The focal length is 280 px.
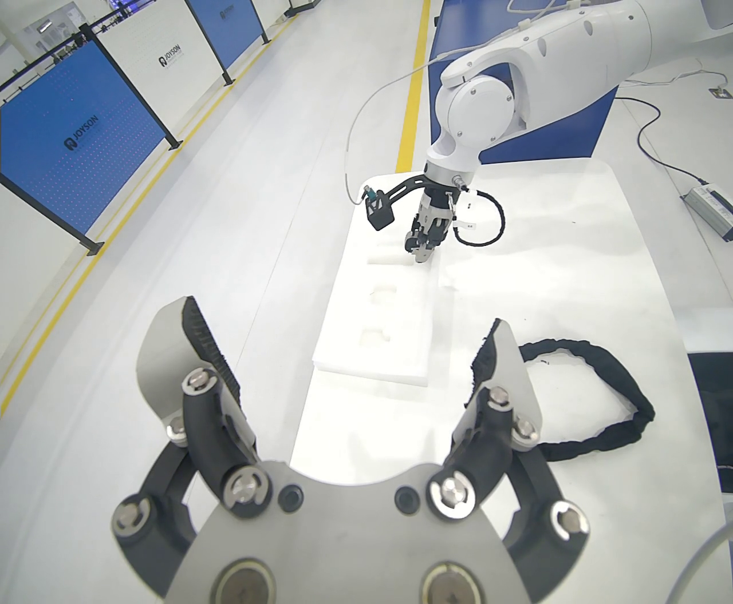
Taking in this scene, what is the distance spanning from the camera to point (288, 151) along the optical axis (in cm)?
219.1

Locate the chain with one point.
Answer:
(606,400)

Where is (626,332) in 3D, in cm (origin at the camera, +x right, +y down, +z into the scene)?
(43.8, 4.1, 41.0)

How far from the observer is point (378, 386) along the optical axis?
463mm

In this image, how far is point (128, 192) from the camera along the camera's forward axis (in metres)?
2.558

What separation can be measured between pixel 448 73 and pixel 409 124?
197.9cm

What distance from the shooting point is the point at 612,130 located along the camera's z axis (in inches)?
57.25

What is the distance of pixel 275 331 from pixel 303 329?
0.147m

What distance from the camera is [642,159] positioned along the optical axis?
1300 mm

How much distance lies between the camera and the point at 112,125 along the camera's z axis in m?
2.303

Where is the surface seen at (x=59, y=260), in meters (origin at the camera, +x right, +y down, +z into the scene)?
(-2.366, -0.373, 2.065)

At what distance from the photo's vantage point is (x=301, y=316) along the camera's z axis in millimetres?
1356

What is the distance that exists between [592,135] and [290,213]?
5.063 feet

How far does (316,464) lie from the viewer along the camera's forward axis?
0.417 meters

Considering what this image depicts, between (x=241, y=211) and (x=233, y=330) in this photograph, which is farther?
(x=241, y=211)

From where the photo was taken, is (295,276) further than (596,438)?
Yes

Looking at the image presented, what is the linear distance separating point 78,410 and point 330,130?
251.5cm

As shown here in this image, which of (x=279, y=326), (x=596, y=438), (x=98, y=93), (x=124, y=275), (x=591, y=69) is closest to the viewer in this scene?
(x=591, y=69)
